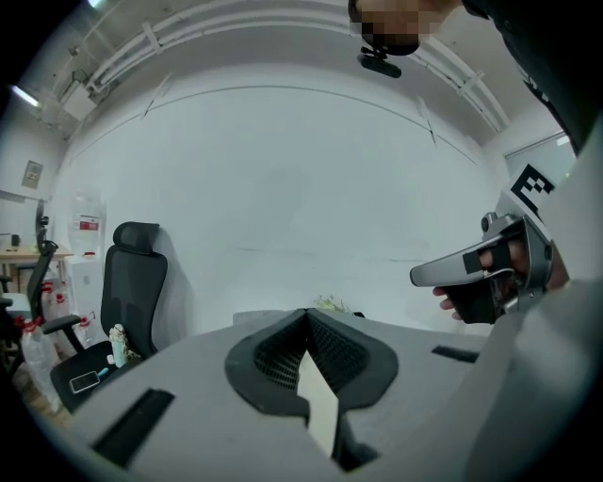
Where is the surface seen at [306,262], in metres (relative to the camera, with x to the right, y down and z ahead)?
(0.022, 0.104, 0.664)

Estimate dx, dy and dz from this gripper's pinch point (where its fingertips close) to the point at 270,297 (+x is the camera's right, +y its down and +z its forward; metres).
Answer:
(-0.156, 0.219, 0.534)

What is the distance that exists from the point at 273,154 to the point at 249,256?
53.9cm

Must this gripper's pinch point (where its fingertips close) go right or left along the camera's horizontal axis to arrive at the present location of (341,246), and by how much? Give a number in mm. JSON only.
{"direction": "right", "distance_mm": 185}

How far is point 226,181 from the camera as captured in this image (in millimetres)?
656

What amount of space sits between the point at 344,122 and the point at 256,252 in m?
0.929

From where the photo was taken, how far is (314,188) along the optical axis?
0.685 metres

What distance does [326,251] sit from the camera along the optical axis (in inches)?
26.50

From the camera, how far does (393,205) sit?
0.713 m

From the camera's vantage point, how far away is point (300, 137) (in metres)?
0.695

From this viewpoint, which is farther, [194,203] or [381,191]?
[381,191]

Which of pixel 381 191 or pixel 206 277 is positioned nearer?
pixel 206 277

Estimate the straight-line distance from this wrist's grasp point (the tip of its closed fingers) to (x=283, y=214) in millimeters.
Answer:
593

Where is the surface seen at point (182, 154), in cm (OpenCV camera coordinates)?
(-73.5, -52.5, 64.4)

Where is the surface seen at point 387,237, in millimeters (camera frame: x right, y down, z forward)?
(461, -13, 701)

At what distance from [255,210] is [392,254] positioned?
74.9 centimetres

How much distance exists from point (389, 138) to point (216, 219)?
1166mm

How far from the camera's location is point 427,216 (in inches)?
28.82

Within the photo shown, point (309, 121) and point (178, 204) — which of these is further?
point (309, 121)

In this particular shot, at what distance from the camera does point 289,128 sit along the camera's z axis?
69.5 cm

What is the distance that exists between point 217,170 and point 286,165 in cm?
37.8

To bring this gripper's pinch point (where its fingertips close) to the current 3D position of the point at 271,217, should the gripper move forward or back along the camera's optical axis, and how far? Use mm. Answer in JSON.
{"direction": "forward", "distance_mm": 553}

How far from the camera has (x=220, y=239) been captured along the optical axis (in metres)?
0.641

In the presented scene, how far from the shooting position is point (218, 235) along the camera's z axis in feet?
2.105

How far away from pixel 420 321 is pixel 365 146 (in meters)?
1.169
